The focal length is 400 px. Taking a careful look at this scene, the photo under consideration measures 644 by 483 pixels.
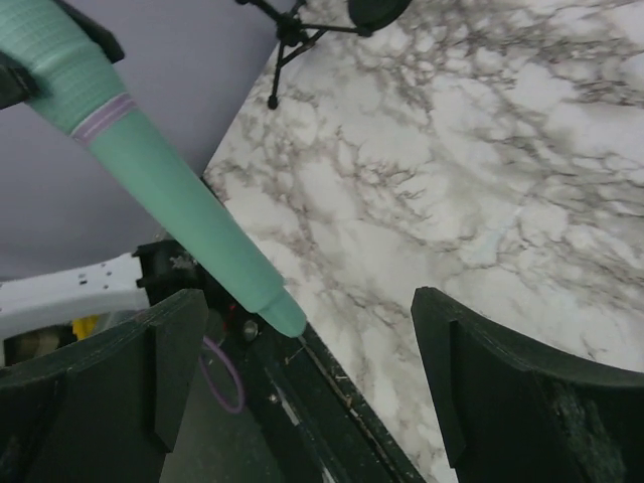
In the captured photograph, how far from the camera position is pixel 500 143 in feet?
1.290

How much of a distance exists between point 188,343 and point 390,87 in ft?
1.493

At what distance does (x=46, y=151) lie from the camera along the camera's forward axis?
24.57 inches

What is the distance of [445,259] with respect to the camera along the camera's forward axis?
406 millimetres

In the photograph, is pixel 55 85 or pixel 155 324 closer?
pixel 155 324

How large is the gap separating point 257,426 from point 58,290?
0.300 m

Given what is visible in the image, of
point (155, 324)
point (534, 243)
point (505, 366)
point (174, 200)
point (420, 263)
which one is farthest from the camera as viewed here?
point (420, 263)

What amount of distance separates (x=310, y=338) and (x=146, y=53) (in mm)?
507

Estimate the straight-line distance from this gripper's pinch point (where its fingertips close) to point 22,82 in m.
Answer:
0.151

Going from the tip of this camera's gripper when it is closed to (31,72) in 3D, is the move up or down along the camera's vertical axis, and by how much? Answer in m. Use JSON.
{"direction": "up", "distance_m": 0.094}

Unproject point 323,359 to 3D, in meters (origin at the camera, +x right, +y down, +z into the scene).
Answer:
(-0.001, 0.142, 0.484)

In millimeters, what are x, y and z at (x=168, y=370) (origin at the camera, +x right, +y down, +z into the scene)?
(-44, 36, 111)

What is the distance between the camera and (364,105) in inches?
20.46

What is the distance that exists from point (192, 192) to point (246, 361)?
40.3cm

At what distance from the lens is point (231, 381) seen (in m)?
0.576

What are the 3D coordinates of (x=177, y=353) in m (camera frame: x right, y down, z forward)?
(-0.044, 0.033, 0.118)

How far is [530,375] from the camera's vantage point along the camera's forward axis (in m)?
0.065

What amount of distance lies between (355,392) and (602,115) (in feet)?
1.194

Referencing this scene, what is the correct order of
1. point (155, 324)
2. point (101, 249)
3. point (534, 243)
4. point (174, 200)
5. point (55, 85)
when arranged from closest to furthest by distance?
point (155, 324) → point (55, 85) → point (174, 200) → point (534, 243) → point (101, 249)

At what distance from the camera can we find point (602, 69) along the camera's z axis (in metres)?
0.347

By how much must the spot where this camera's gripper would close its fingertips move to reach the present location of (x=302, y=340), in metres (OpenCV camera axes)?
(-0.023, 0.105, 0.361)

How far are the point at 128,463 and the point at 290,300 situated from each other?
0.173m

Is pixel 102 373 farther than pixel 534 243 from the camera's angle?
No

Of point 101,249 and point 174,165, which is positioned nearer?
point 174,165

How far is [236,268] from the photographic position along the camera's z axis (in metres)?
0.233

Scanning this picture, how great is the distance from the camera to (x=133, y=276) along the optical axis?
492 millimetres

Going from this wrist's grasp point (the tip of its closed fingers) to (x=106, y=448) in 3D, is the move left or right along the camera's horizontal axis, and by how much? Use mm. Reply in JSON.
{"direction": "left", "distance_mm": 39}
